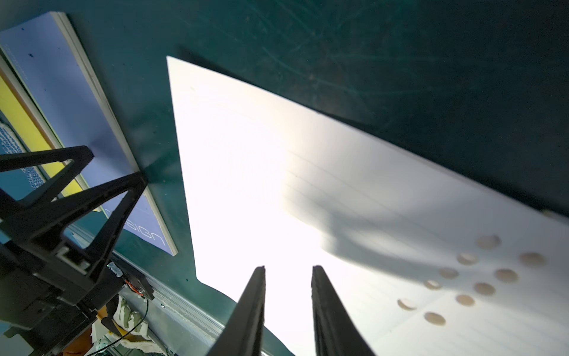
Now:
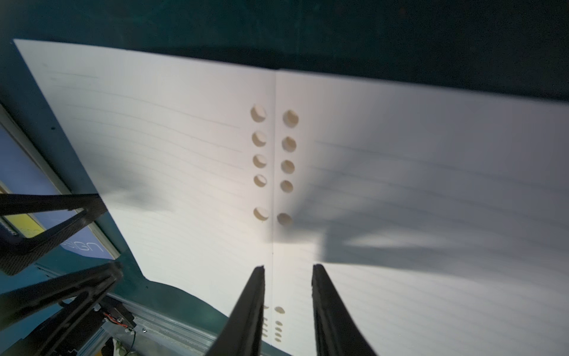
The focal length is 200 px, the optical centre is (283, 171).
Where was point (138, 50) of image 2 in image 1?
[334, 117]
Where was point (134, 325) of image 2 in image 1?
[152, 297]
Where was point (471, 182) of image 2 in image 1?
out of view
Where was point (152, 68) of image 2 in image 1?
[344, 140]
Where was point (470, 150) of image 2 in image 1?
out of view
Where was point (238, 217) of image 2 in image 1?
[361, 287]
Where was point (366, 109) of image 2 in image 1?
out of view
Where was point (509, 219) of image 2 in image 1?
out of view
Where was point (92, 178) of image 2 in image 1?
[183, 190]
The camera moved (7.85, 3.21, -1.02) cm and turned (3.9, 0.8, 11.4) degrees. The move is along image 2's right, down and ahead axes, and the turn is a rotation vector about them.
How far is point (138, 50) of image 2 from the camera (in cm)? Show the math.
In image 1: (334, 117)
Lens distortion: small, but non-square pixels can throw off triangulation
Depth by eye ≈ 8.7 cm
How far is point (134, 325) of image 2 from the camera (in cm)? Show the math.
In image 1: (152, 297)
Lens distortion: small, but non-square pixels can throw off triangulation
Depth by eye ≈ 39.1 cm
